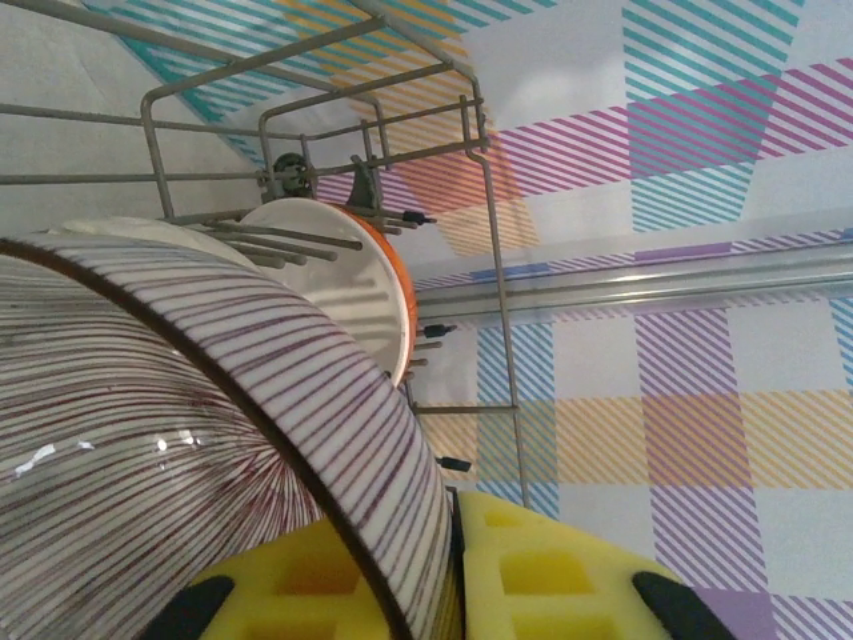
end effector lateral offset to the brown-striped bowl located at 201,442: left 5.6 centimetres
